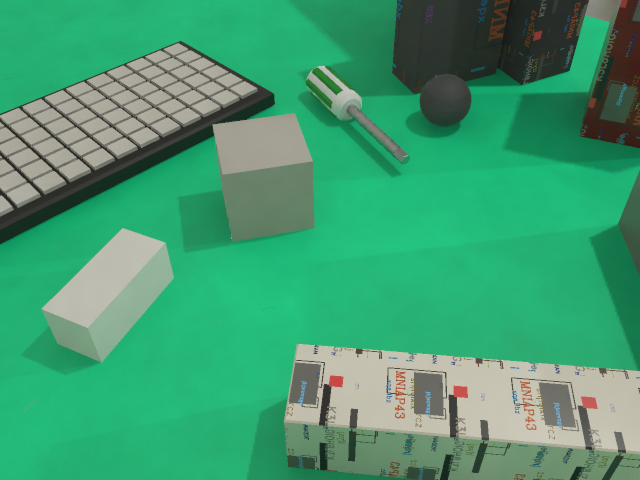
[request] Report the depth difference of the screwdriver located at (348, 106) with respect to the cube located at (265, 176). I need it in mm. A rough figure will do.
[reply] 115 millimetres
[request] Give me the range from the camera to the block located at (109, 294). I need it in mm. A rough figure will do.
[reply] 354 millimetres
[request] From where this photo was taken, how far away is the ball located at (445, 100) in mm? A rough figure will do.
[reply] 491 millimetres
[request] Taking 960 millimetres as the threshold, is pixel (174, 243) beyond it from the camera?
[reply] nope
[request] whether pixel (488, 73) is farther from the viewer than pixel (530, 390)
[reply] yep
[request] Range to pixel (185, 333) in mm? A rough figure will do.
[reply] 372 millimetres
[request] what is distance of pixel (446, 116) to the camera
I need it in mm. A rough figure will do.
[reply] 497 millimetres
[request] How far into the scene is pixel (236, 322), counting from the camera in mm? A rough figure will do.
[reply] 378 millimetres
